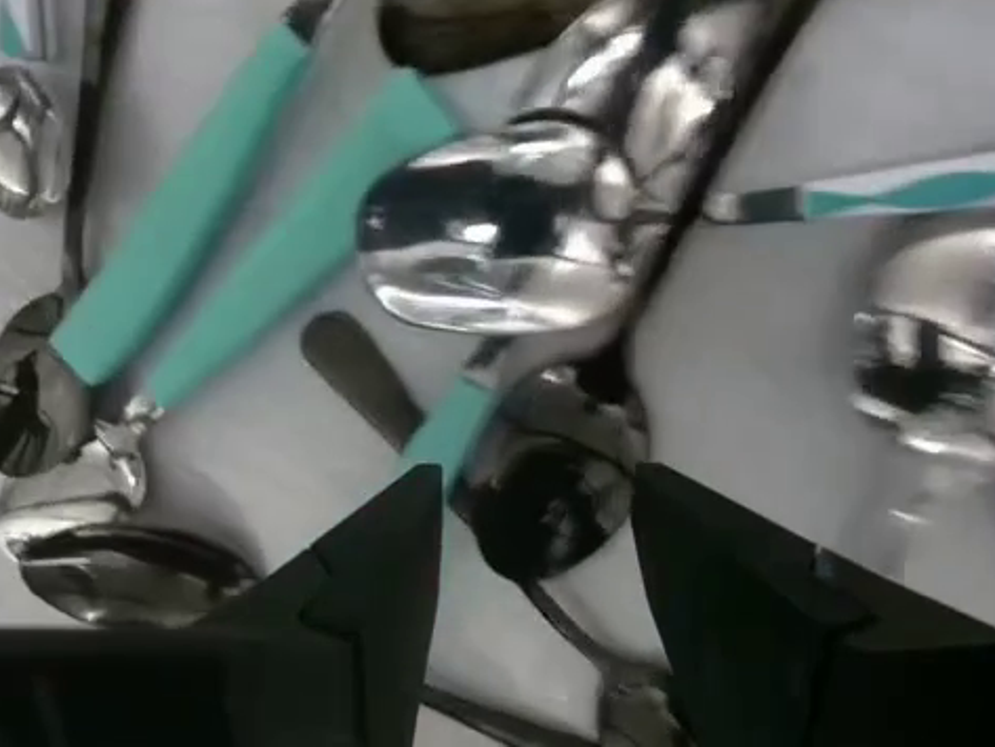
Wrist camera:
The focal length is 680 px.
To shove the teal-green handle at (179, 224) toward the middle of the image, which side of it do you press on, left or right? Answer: left
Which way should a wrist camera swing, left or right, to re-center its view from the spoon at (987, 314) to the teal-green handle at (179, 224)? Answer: left
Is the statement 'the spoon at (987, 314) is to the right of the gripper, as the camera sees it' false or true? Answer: true
